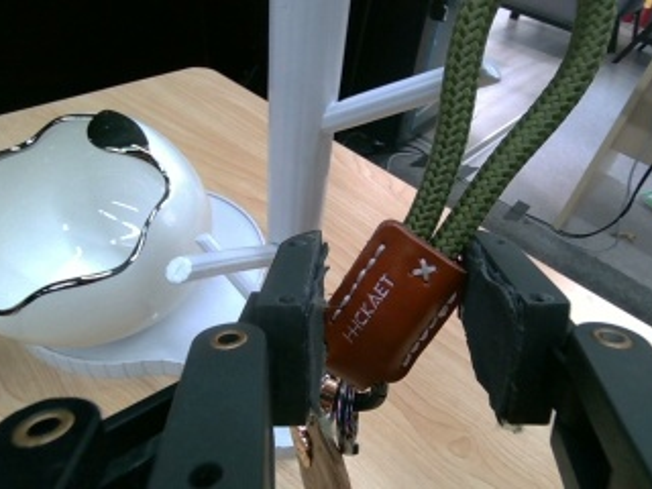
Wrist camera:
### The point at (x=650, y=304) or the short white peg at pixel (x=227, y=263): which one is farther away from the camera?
It would be the point at (x=650, y=304).

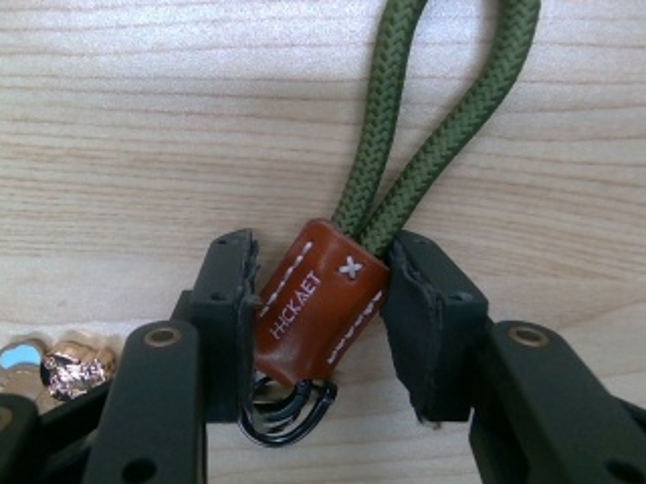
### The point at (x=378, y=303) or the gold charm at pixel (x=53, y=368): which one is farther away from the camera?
It would be the gold charm at pixel (x=53, y=368).

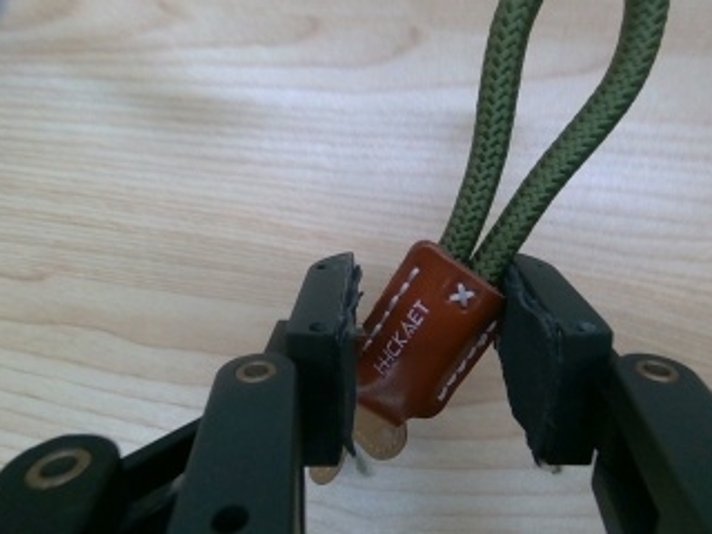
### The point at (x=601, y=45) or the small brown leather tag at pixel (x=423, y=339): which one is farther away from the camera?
It would be the point at (x=601, y=45).

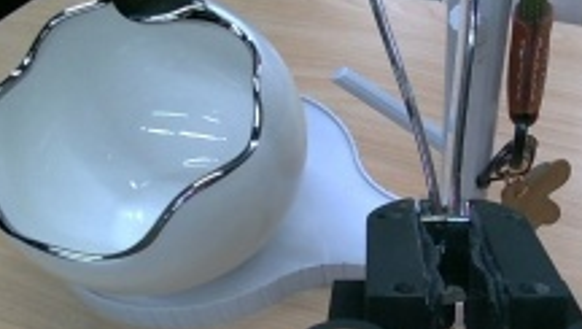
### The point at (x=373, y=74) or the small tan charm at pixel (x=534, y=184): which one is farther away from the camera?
It would be the point at (x=373, y=74).

